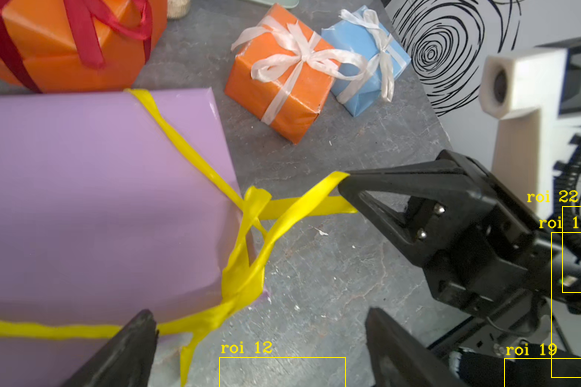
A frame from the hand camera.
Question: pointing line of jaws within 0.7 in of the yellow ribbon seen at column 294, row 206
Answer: no

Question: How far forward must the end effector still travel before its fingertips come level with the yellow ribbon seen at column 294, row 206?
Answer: about 3.7 in

